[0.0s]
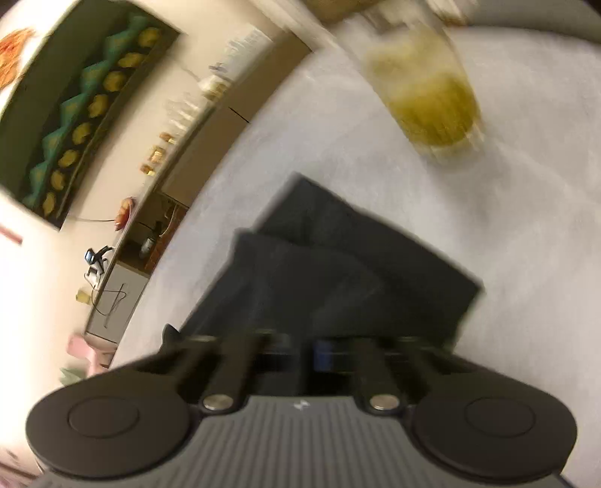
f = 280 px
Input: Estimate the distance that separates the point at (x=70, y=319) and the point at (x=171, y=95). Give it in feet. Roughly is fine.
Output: Roughly 6 ft.
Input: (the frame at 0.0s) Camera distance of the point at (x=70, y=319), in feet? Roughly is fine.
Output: It's 5 ft away.
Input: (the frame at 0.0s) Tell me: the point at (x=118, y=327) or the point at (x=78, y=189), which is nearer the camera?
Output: Should be the point at (x=78, y=189).
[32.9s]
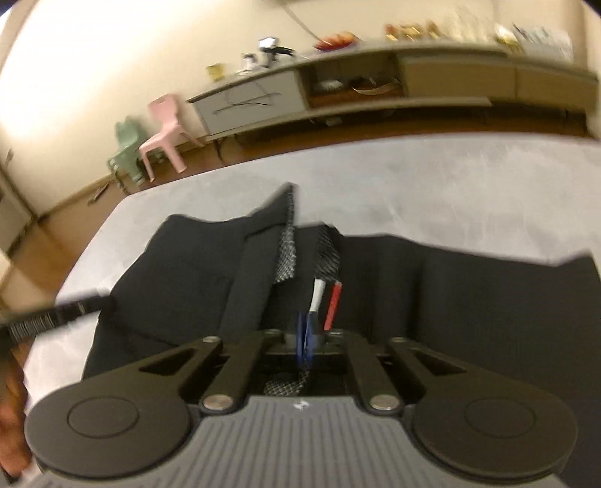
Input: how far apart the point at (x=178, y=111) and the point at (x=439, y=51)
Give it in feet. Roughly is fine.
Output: Best guess: 6 ft.
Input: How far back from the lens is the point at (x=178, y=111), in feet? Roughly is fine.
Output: The point at (x=178, y=111) sits about 6 ft away.
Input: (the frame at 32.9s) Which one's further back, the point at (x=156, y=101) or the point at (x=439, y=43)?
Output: It's the point at (x=156, y=101).
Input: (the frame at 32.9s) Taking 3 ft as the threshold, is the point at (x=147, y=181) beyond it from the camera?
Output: Yes
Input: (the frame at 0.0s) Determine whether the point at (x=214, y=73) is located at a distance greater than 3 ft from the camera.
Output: Yes
